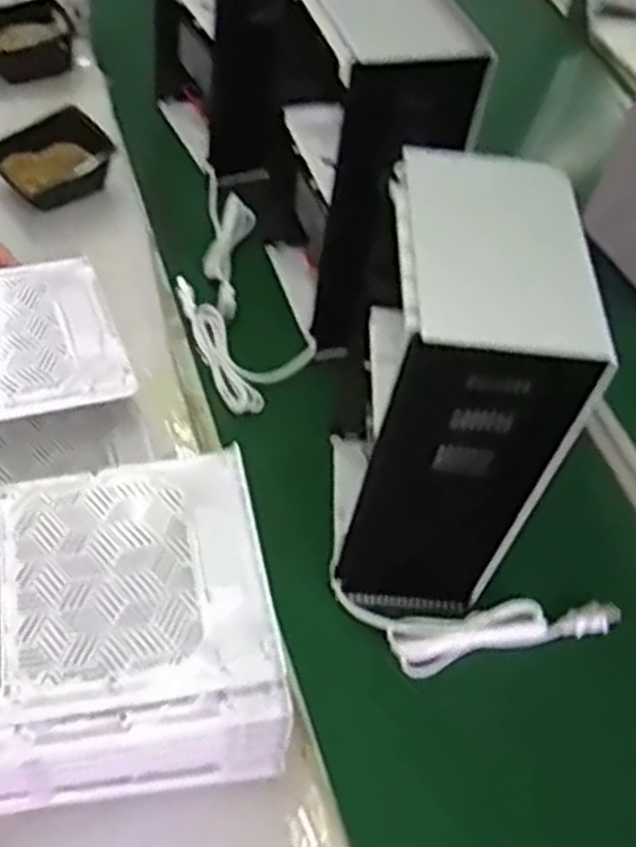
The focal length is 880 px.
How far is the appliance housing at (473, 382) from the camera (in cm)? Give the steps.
Endpoints: (509, 157), (447, 616)
Actual size ~ 39.2 cm
Size in pixels = sqrt((509 - 447)**2 + (616 - 157)**2) = 463 px
Depth = focal length * actual size / size in pixels = 880 * 39.2 / 463 = 74.5 cm
